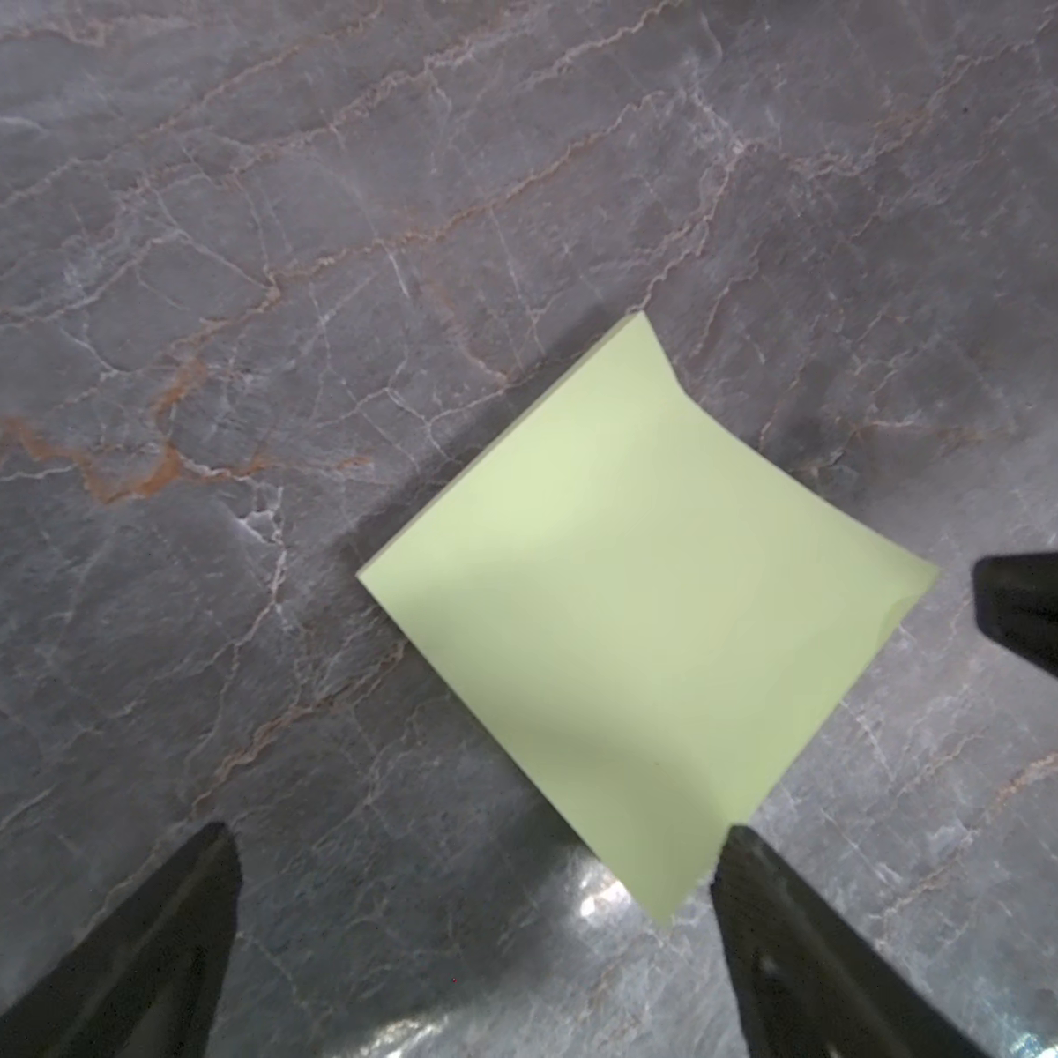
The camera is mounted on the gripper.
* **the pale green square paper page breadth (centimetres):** 8.9
